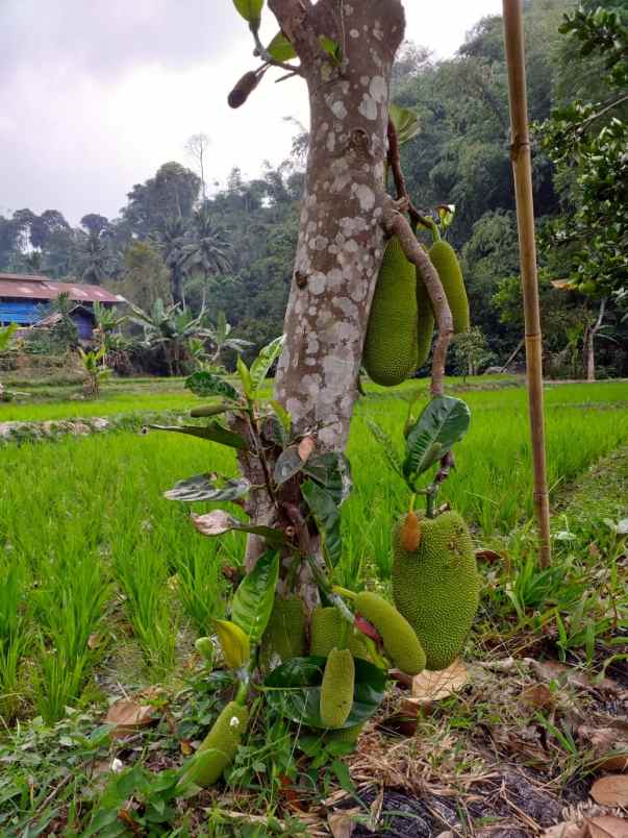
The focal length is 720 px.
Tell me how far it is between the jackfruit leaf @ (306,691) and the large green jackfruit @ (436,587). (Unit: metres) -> 0.369m.
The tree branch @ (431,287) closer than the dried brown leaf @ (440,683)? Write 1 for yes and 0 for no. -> 1
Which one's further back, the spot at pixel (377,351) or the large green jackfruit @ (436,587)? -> The spot at pixel (377,351).
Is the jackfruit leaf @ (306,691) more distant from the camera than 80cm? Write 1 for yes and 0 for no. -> 1
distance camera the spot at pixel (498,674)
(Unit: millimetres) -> 2029mm.
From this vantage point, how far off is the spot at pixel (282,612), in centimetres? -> 162.7cm.
